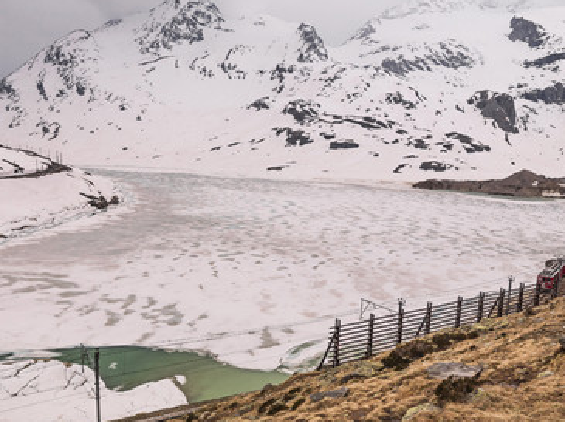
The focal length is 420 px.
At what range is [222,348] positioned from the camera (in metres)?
22.1

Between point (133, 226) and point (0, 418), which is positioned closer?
point (0, 418)

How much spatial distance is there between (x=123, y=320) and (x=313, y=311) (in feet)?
37.7

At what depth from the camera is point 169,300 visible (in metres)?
28.1

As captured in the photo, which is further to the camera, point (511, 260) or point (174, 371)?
point (511, 260)

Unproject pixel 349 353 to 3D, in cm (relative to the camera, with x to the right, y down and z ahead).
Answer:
(313, 673, 1912)

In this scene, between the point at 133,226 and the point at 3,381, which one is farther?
the point at 133,226

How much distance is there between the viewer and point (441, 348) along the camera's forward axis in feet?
54.6

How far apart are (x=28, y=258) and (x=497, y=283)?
39066 millimetres

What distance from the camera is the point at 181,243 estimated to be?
45.1 m

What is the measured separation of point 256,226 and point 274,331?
113 feet

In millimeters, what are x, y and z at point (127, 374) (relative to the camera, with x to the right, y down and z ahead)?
(-7218, 7756, 19509)

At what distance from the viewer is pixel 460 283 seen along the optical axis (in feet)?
107

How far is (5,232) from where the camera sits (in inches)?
1839

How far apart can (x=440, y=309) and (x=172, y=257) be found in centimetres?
2446

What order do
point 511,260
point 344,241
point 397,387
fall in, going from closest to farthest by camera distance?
point 397,387 → point 511,260 → point 344,241

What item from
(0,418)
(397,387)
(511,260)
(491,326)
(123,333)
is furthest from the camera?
(511,260)

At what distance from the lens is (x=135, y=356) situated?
21.1m

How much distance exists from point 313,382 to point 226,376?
5.79m

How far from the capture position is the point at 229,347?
22.2m

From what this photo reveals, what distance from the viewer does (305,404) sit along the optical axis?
13099mm

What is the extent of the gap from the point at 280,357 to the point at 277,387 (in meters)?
4.94

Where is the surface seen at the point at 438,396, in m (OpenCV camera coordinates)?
(4.22, 5.03, 10.76)
